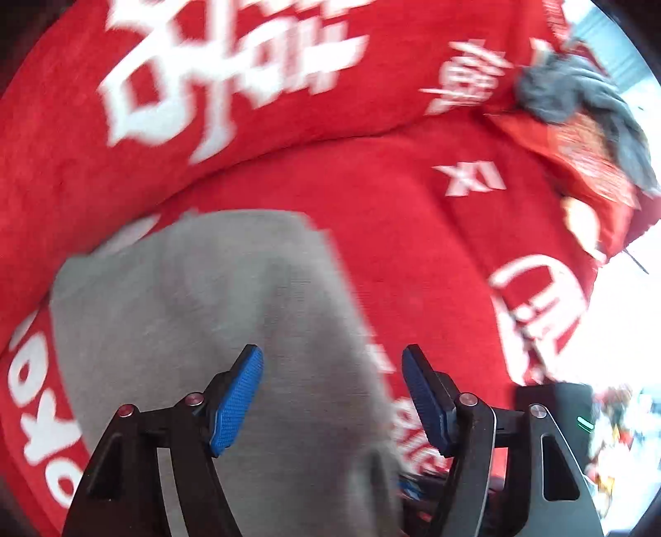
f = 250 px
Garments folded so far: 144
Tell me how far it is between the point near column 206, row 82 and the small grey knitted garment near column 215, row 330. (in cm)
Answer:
14.8 cm
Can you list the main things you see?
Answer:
Red printed fabric, grey cloths, gripper fingers
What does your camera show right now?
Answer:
Two black gripper fingers with blue pads are held over a grey cloth lying on red fabric with white print, with another greyish cloth and a bright, cluttered area off to the right.
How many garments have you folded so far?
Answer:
I have folded 144 garments so far.
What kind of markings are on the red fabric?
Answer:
It has bold white lettering and symbols printed on it.
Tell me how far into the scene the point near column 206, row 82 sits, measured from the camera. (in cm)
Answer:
10.2 cm
